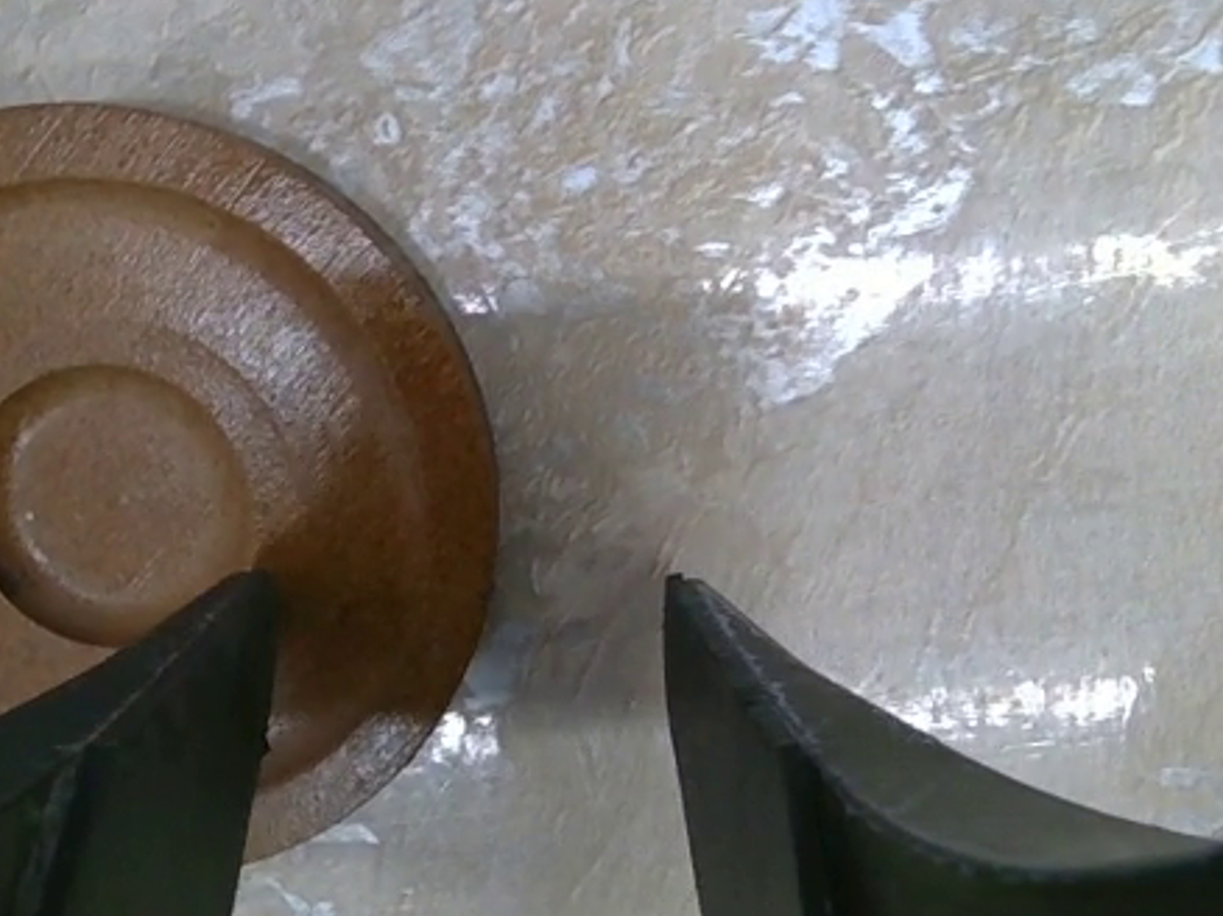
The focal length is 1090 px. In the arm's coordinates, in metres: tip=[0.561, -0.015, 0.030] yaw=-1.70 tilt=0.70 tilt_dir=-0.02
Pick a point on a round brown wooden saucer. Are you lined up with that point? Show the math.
Round brown wooden saucer: at (76, 361)
Going straight down, the gripper lands at: (467, 595)
Gap right in the image: about -0.052 m
Gap up in the image: about 0.031 m
Image right, in the arm's axes = (cos(yaw), sin(yaw)) = (cos(-1.70), sin(-1.70)) = (-0.129, -0.992)
Image up, in the arm's axes = (-sin(yaw), cos(yaw)) = (0.992, -0.129)
Move = gap right * image right + gap up * image up = -0.052 * (-0.129, -0.992) + 0.031 * (0.992, -0.129) = (0.037, 0.048) m
New position = tip + move = (0.561, -0.015) + (0.037, 0.048) = (0.598, 0.033) m
Length of the move = sqrt(0.037^2 + 0.048^2) = 0.061 m
Lined up (within 0.02 m)? 0.061 >= 0.02, so no
